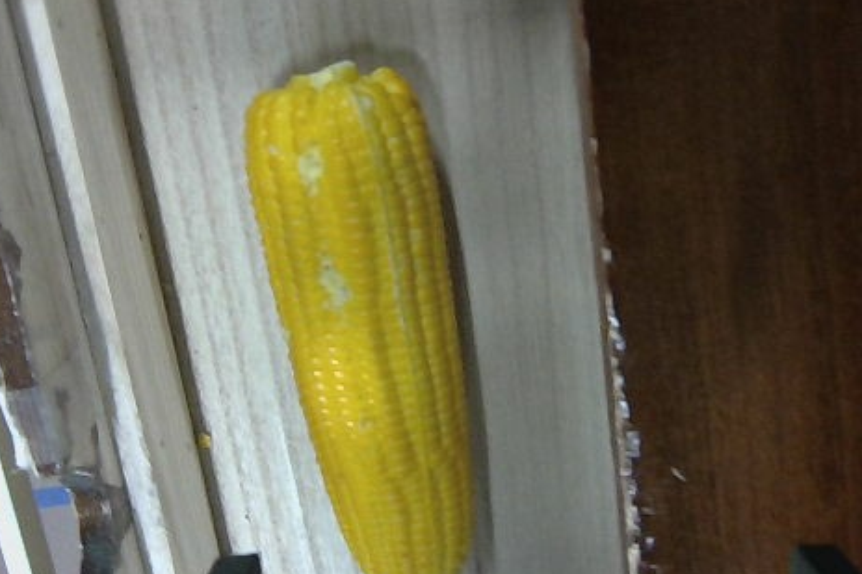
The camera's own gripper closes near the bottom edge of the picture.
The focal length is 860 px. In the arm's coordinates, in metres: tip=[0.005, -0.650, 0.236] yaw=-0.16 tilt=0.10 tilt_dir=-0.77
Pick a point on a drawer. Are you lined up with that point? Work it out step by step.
Drawer: pixel (188, 182)
Going straight down, the gripper lands at: (469, 398)
Offset right in the image ≈ -0.082 m
Offset up in the image ≈ 0.064 m
Image right, in the arm's axes = (cos(yaw), sin(yaw)) = (cos(-0.16), sin(-0.16)) = (0.987, -0.159)
Image up, in the arm's axes = (-sin(yaw), cos(yaw)) = (0.159, 0.987)
Move = offset right · image right + offset up · image up = -0.082 · (0.987, -0.159) + 0.064 · (0.159, 0.987) = (-0.071, 0.076) m
Goal = tip + move = (0.005, -0.650) + (-0.071, 0.076) = (-0.066, -0.574) m
Length of the move = √((-0.071)² + 0.076²) = 0.104 m
Lined up (within 0.02 m)? 0.104 ≥ 0.02, so no
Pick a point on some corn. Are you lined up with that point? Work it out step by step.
Corn: pixel (365, 405)
Going straight down, the gripper lands at: (469, 398)
Offset right in the image ≈ -0.030 m
Offset up in the image ≈ 0.005 m
Image right, in the arm's axes = (cos(yaw), sin(yaw)) = (cos(-0.16), sin(-0.16)) = (0.987, -0.159)
Image up, in the arm's axes = (-sin(yaw), cos(yaw)) = (0.159, 0.987)
Move = offset right · image right + offset up · image up = -0.030 · (0.987, -0.159) + 0.005 · (0.159, 0.987) = (-0.029, 0.010) m
Goal = tip + move = (0.005, -0.650) + (-0.029, 0.010) = (-0.024, -0.640) m
Length of the move = √((-0.029)² + 0.010²) = 0.031 m
Lined up (within 0.02 m)? 0.031 ≥ 0.02, so no
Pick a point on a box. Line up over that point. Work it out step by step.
Box: pixel (820, 182)
Going straight down, the gripper lands at: (469, 398)
Offset right in the image ≈ 0.071 m
Offset up in the image ≈ 0.067 m
Image right, in the arm's axes = (cos(yaw), sin(yaw)) = (cos(-0.16), sin(-0.16)) = (0.987, -0.159)
Image up, in the arm's axes = (-sin(yaw), cos(yaw)) = (0.159, 0.987)
Move = offset right · image right + offset up · image up = 0.071 · (0.987, -0.159) + 0.067 · (0.159, 0.987) = (0.081, 0.055) m
Goal = tip + move = (0.005, -0.650) + (0.081, 0.055) = (0.086, -0.595) m
Length of the move = √(0.081² + 0.055²) = 0.098 m
Lined up already (within 0.02 m)? 0.098 ≥ 0.02, so no
